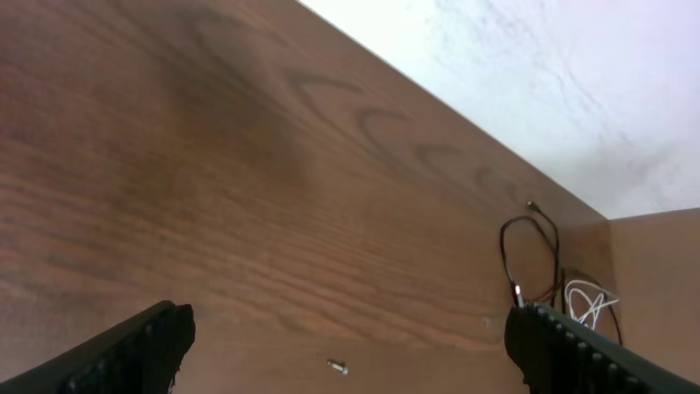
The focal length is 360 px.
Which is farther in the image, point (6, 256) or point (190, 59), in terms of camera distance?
point (190, 59)

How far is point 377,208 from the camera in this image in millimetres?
415

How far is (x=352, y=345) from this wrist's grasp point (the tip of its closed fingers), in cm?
28.4

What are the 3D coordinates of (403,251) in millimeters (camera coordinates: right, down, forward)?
(60, 64, 425)

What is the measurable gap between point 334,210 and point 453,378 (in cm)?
25.8

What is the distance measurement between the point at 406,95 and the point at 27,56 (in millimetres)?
392

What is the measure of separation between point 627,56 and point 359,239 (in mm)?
392

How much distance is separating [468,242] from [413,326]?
0.16m

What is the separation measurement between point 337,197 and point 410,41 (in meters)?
0.22

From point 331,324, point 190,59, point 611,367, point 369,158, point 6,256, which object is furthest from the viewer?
point 369,158

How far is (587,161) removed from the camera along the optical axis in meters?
0.66

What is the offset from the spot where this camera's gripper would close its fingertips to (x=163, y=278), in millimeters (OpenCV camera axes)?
(-141, 27, 170)

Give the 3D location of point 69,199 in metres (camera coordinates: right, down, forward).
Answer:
(-0.194, 0.002, 0.241)

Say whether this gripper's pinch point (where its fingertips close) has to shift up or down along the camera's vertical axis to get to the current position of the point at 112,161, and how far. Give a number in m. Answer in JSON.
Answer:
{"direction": "up", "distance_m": 0.060}

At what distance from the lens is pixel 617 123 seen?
0.54 m

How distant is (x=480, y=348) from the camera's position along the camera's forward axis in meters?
0.48

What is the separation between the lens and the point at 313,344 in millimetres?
329

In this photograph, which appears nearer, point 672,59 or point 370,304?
point 370,304

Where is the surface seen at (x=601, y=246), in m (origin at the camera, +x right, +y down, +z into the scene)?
(0.582, 0.116, 0.825)

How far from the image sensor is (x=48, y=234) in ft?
0.76

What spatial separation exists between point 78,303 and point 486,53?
481mm

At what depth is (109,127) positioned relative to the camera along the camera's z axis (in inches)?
10.40

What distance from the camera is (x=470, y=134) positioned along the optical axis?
0.58m

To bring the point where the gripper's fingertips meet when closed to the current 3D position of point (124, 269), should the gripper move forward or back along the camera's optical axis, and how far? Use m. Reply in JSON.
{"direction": "forward", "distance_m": 0.156}

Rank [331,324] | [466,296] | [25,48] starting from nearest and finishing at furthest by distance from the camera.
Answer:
[25,48]
[331,324]
[466,296]

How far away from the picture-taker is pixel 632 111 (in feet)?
1.69

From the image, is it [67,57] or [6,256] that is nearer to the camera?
[6,256]
